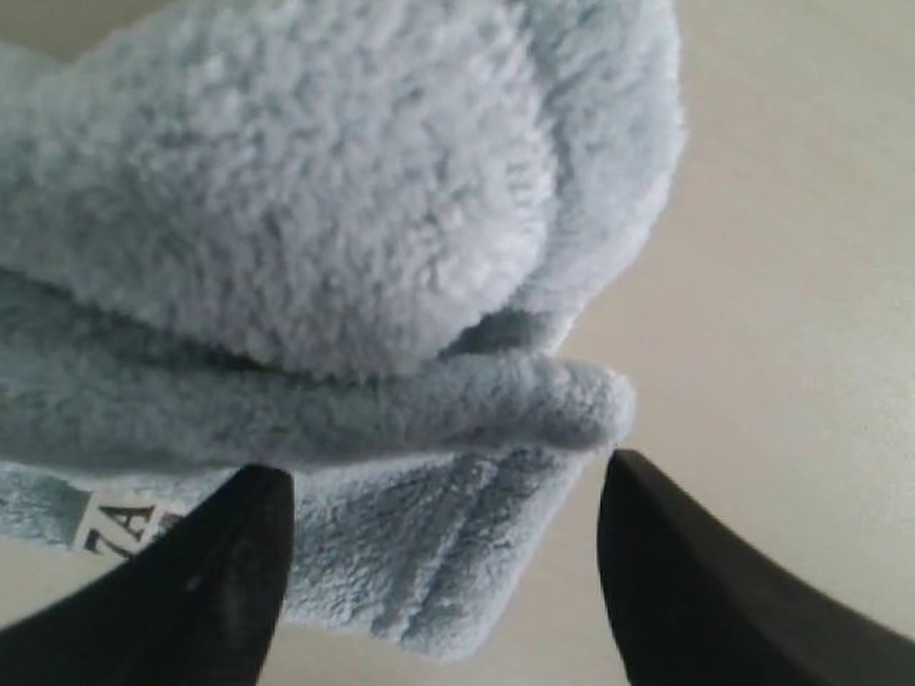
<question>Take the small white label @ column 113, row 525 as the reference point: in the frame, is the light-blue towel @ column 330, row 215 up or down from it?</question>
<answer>up</answer>
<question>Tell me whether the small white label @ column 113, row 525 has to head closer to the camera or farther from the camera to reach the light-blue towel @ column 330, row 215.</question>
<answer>closer</answer>
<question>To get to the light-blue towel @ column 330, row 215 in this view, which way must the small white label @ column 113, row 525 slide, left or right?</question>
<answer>right</answer>
